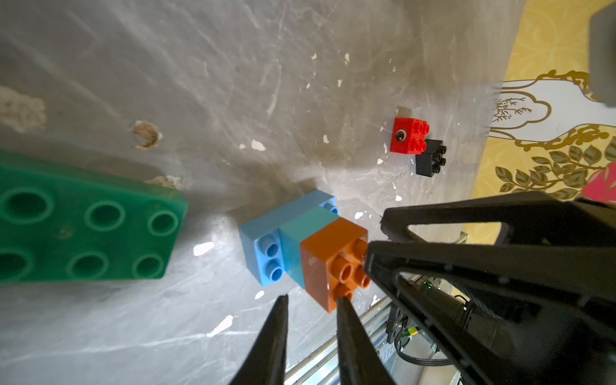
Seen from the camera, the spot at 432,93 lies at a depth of 0.255 meters.
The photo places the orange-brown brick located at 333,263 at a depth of 0.102 meters.
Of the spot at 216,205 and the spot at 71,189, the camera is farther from the spot at 216,205.
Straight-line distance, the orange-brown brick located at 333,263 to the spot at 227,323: 0.087 meters.
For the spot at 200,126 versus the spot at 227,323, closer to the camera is the spot at 200,126.
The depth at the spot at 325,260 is 0.099 meters.
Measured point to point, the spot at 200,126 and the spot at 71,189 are 0.050 meters apart.
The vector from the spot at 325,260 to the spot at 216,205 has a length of 0.063 meters.
